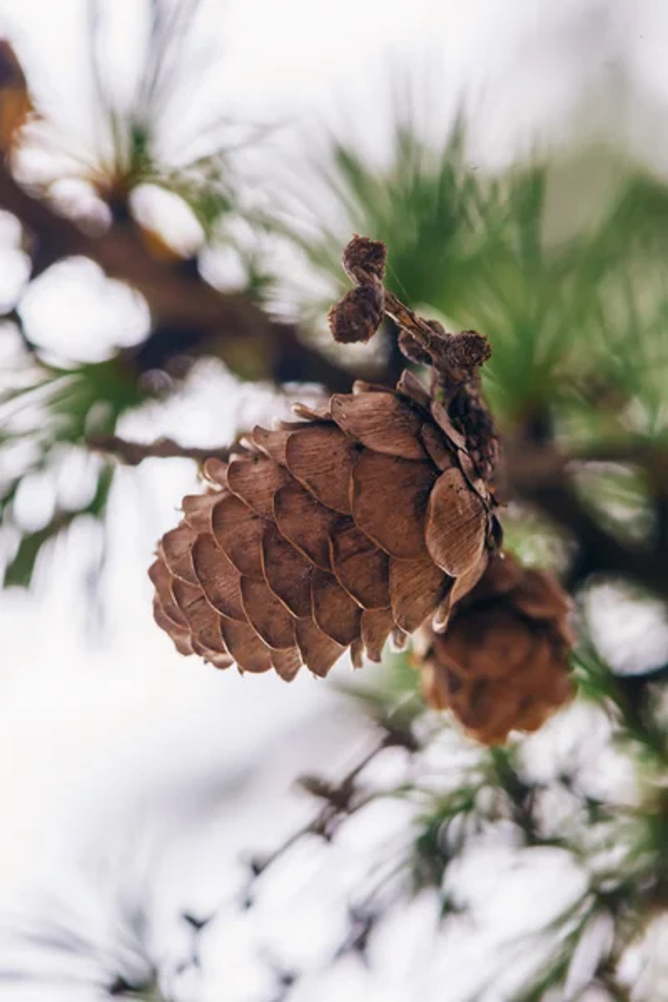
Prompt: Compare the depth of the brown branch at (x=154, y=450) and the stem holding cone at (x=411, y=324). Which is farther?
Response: The brown branch sits farther back.

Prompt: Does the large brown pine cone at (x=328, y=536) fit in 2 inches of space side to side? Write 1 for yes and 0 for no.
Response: 1

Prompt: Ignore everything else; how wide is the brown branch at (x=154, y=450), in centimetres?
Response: About 0.2 centimetres, judging by the image.

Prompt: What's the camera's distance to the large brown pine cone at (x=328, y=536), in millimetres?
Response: About 123 millimetres.

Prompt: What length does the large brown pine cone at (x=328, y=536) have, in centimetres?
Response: 3.3 centimetres, roughly.

